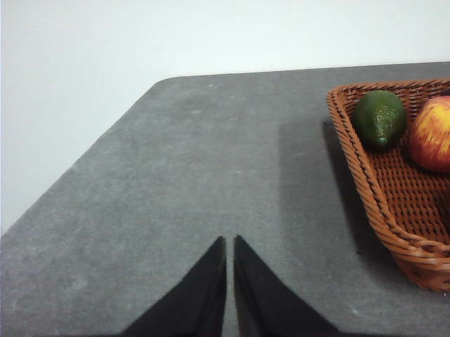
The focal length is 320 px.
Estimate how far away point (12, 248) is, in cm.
30.3
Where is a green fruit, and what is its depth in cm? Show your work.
Position in the image: (378, 119)
Endpoints: (378, 90), (378, 149)
Apparent span = 149 − 90 = 59 px
Real span ≈ 6.9 cm
Depth = focal length × real span / apparent span = 320 × 6.9 / 59 = 37.4 cm
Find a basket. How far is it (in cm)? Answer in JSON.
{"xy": [402, 194], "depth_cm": 30.2}
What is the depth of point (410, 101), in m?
0.393
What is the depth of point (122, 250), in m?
0.288
